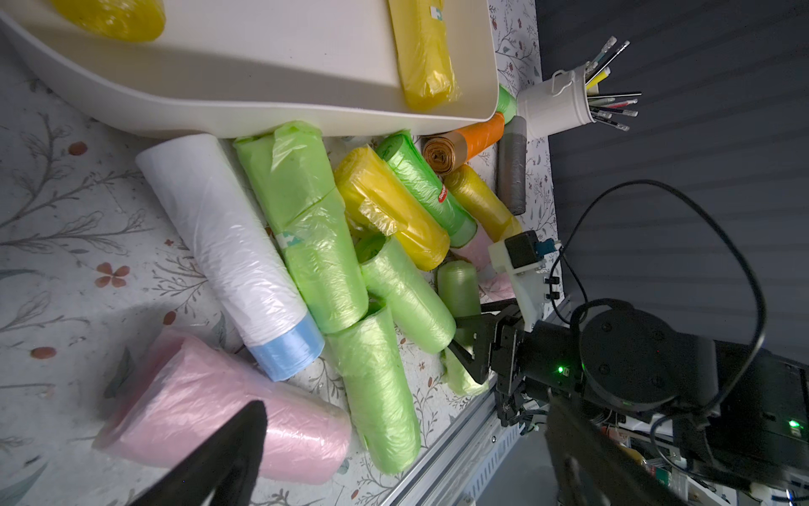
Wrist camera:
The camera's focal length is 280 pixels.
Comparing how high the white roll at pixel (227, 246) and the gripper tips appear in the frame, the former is higher.
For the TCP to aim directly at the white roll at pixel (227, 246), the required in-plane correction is 4.0 inches to the left and 0.7 inches up.
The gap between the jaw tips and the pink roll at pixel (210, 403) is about 4.8 inches.
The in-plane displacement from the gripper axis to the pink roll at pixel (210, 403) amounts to 4.1 inches to the left and 1.9 inches down.
